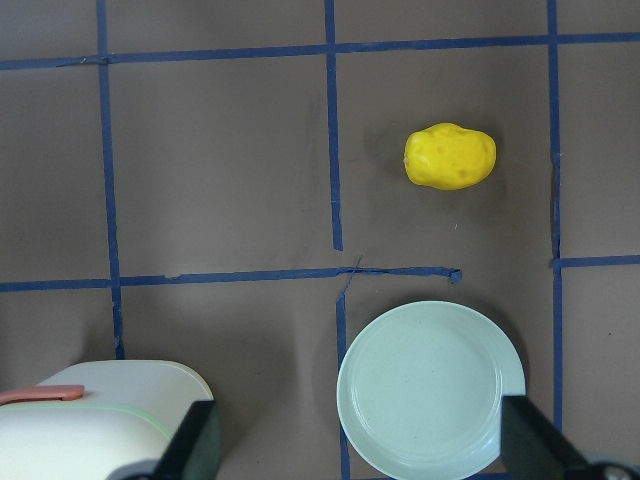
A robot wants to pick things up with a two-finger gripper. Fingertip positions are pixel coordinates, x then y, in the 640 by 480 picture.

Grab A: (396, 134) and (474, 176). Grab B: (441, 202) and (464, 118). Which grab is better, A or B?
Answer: B

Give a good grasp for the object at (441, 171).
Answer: [[435, 199], [457, 116]]

